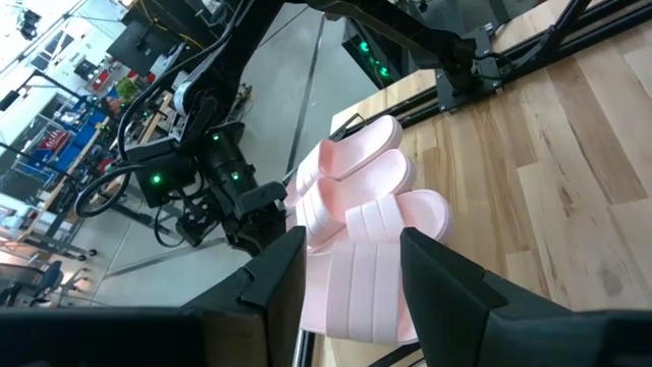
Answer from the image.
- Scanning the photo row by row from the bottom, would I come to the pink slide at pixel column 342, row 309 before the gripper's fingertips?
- Yes.
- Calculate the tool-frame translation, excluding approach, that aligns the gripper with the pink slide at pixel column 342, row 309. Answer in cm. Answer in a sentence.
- To line the gripper up with the pink slide at pixel column 342, row 309 in its own frame, it should move 0.4 cm to the right and 17.8 cm down.
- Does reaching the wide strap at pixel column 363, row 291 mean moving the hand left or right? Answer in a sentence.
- In this image, the wide strap at pixel column 363, row 291 sits on the gripper's right.
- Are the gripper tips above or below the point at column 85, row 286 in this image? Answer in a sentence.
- The gripper tips appear above the point at column 85, row 286 in the image.
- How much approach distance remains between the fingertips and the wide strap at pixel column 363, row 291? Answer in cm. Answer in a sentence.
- Moving straight along its axis, the tool tip reaches the level of the wide strap at pixel column 363, row 291 after 18.4 cm.
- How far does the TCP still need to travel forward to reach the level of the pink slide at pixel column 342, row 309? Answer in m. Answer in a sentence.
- The forward offset of the pink slide at pixel column 342, row 309 from the gripper's fingertips along the tool axis is 0.177 m.
